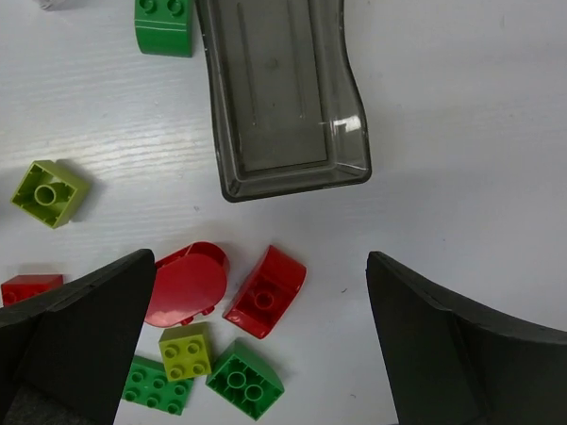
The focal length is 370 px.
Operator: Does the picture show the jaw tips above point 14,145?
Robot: No.
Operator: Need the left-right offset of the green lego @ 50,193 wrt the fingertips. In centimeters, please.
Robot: It's 14.1 cm left.
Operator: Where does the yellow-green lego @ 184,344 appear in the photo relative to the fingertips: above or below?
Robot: The yellow-green lego @ 184,344 appears below the fingertips in the photo.
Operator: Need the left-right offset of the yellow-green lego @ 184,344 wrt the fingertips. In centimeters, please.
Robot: It's 5.6 cm left.
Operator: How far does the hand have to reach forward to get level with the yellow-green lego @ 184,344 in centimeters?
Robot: About 1.3 cm, forward only.
